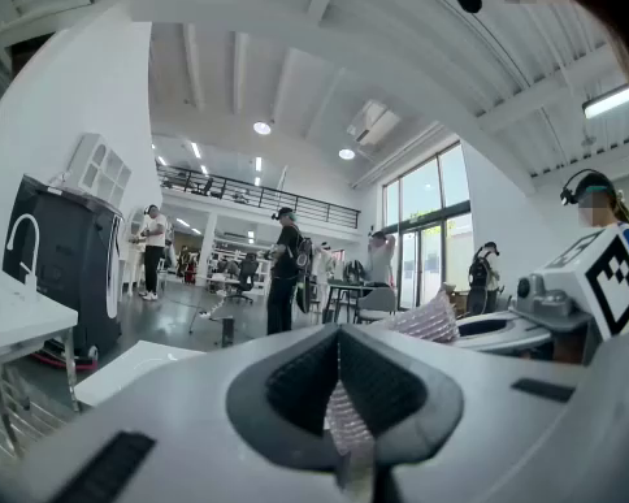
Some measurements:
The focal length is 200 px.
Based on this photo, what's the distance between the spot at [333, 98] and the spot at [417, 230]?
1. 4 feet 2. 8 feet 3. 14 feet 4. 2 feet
3

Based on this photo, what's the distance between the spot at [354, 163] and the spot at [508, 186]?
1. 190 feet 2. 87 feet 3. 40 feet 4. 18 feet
4

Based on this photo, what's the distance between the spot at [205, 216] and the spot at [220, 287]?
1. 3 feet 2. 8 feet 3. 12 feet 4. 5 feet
2

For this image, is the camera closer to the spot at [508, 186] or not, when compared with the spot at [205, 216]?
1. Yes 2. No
1

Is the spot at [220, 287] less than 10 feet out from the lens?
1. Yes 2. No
2

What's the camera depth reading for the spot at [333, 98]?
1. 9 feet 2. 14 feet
2

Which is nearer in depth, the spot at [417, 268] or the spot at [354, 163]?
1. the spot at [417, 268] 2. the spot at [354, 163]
1

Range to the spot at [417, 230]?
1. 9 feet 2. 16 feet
2

